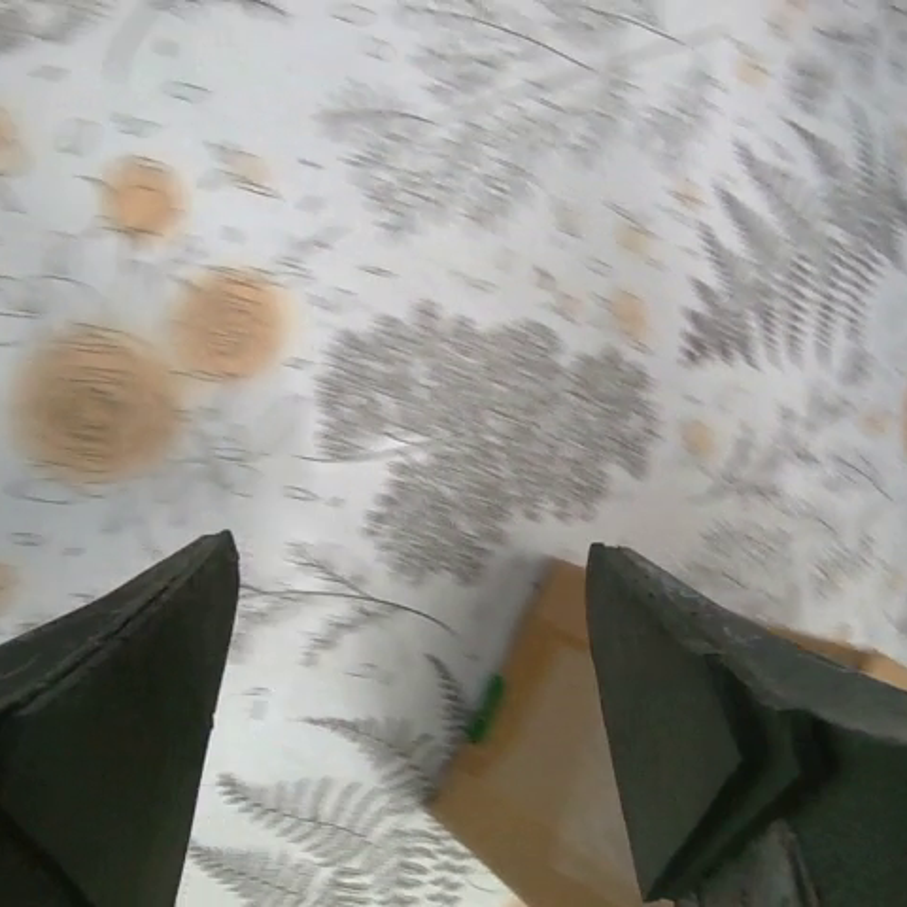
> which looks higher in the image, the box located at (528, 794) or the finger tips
The finger tips
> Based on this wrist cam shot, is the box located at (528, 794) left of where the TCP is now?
No
